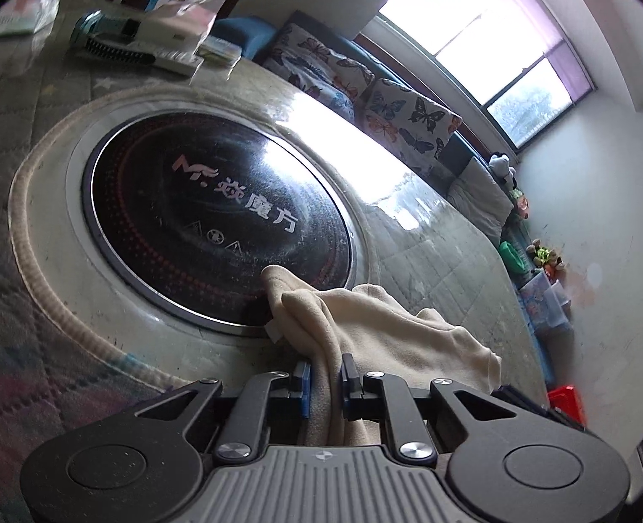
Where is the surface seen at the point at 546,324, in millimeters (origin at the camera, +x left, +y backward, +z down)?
(-1474, -1640, 383)

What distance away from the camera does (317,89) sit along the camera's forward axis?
1.46 metres

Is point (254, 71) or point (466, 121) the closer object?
point (254, 71)

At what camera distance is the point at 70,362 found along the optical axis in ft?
0.34

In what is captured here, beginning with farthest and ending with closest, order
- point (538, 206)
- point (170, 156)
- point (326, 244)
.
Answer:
1. point (538, 206)
2. point (326, 244)
3. point (170, 156)

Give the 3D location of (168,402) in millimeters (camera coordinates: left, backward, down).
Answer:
(44, -76, 39)

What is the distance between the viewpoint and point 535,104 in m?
2.35

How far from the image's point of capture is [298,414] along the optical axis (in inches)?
3.77

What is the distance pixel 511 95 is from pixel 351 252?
3.21 m

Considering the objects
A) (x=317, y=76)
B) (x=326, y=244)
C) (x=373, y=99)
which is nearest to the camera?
(x=326, y=244)

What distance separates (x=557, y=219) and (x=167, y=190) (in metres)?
2.86

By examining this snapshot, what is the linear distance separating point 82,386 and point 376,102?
1.97 meters

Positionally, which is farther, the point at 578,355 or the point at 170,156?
the point at 578,355

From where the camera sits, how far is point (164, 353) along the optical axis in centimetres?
13.7

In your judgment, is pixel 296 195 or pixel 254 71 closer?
pixel 296 195

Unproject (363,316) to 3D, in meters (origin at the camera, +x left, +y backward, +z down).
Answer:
(-0.027, -0.198, 0.035)

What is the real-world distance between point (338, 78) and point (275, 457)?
1.89 meters

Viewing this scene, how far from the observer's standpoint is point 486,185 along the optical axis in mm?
2053

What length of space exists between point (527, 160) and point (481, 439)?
3.47 meters

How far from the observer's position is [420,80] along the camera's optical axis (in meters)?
2.15

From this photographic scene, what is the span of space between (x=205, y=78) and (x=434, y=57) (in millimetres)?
2732

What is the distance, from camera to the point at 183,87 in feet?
0.93

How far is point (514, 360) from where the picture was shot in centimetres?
40.4
